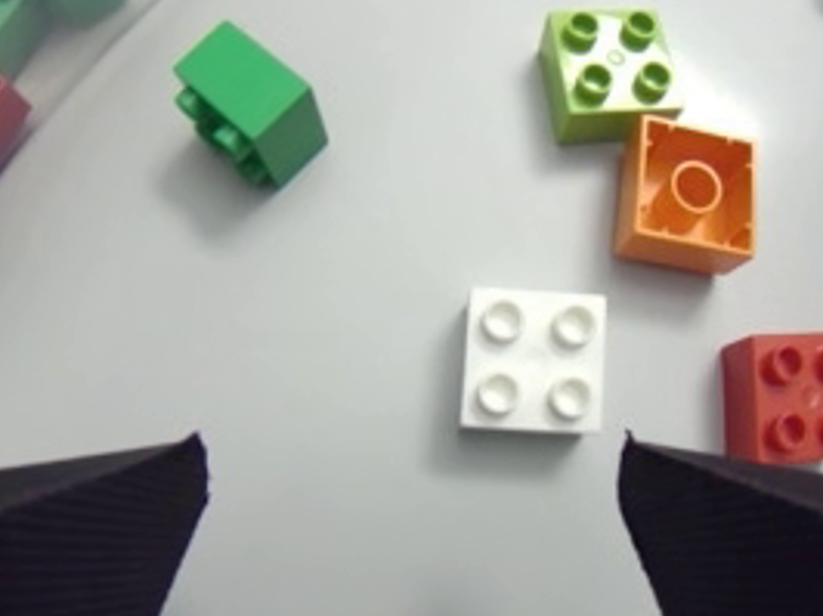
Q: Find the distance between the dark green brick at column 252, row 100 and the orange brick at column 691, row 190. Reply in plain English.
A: The 3D distance between the dark green brick at column 252, row 100 and the orange brick at column 691, row 190 comes to 11.0 centimeters.
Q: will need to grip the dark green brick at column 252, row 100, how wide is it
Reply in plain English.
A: To fit around the dark green brick at column 252, row 100, the fingers should spread 2.5 centimeters.
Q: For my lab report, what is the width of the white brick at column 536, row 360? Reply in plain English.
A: To fit around the white brick at column 536, row 360, the fingers should spread 3.2 centimeters.
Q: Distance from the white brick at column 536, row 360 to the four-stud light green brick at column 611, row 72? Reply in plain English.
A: Measured point to point, the four-stud light green brick at column 611, row 72 and the white brick at column 536, row 360 are 7.4 centimeters apart.
